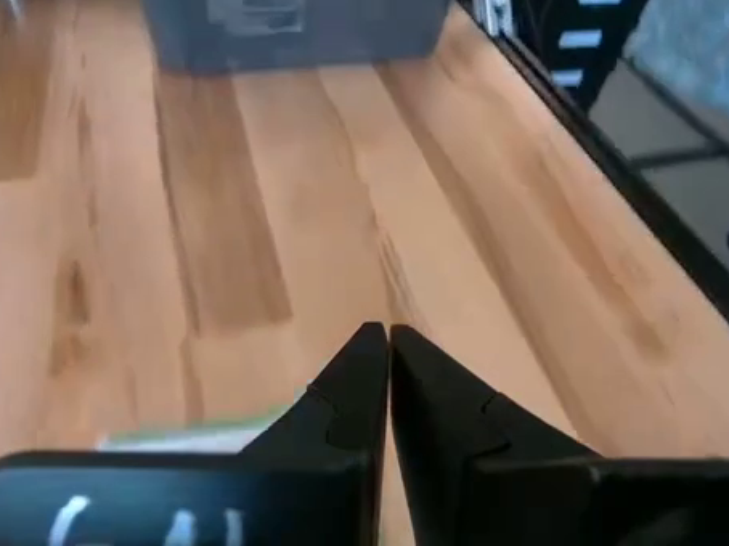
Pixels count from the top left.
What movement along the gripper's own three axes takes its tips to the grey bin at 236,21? left 7.1 centimeters; up 8.2 centimeters; forward 21.0 centimeters
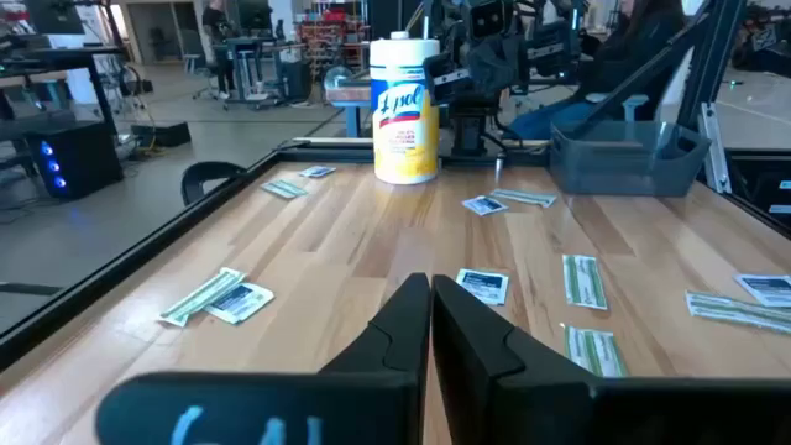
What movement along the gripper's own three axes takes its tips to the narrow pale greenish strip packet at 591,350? right 14.1 centimeters; down 14.2 centimeters; forward 16.5 centimeters
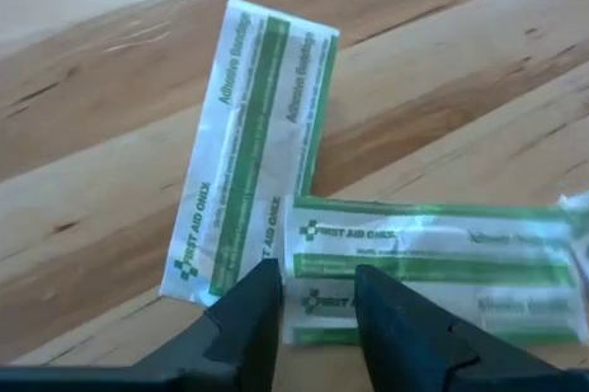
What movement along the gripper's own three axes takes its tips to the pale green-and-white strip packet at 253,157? left 1.8 centimeters; up 3.3 centimeters; forward 0.5 centimeters
